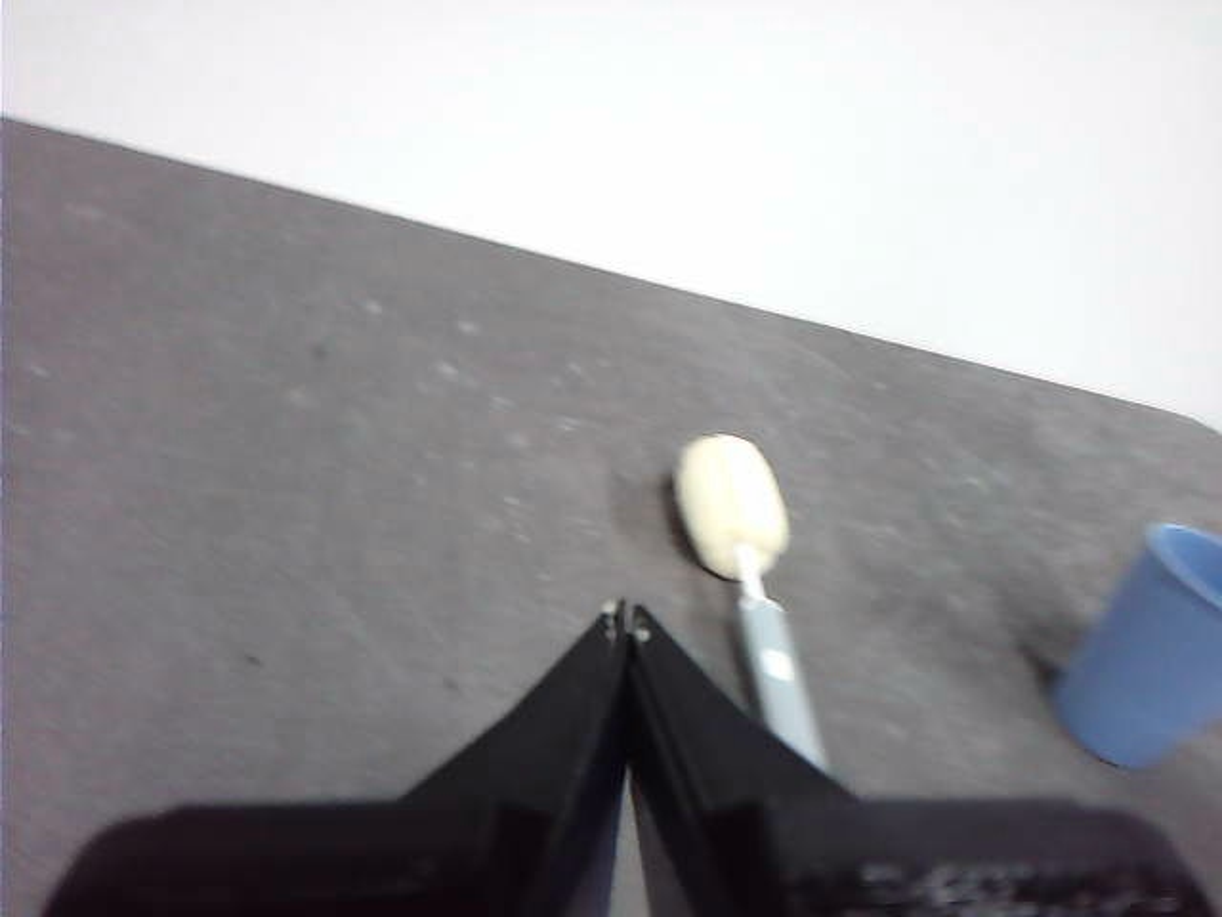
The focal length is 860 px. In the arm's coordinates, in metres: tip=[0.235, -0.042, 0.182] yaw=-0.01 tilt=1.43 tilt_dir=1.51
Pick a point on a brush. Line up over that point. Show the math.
Brush: pixel (743, 554)
Where the gripper would land: below the picture
Error right in the picture ≈ 0.112 m
Error up in the picture ≈ 0.257 m
Picture right, in the arm's axes = (cos(yaw), sin(yaw)) = (cos(-0.01), sin(-0.01)) = (1.000, -0.010)
Picture up, in the arm's axes = (-sin(yaw), cos(yaw)) = (0.010, 1.000)
Move = error right * picture right + error up * picture up = 0.112 * (1.000, -0.010) + 0.257 * (0.010, 1.000) = (0.115, 0.256) m
New position = tip + move = (0.235, -0.042) + (0.115, 0.256) = (0.350, 0.214) m
Length of the move = sqrt(0.115^2 + 0.256^2) = 0.281 m
Already lined up (within 0.02 m)? 0.281 >= 0.02, so no
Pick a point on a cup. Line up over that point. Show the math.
Cup: pixel (1150, 652)
Where the gripper would land: below the picture
Error right in the picture ≈ 0.299 m
Error up in the picture ≈ 0.213 m
Picture right, in the arm's axes = (cos(yaw), sin(yaw)) = (cos(-0.01), sin(-0.01)) = (1.000, -0.010)
Picture up, in the arm's axes = (-sin(yaw), cos(yaw)) = (0.010, 1.000)
Move = error right * picture right + error up * picture up = 0.299 * (1.000, -0.010) + 0.213 * (0.010, 1.000) = (0.301, 0.210) m
New position = tip + move = (0.235, -0.042) + (0.301, 0.210) = (0.536, 0.168) m
Length of the move = sqrt(0.301^2 + 0.210^2) = 0.367 m
Already lined up (within 0.02 m)? 0.367 >= 0.02, so no
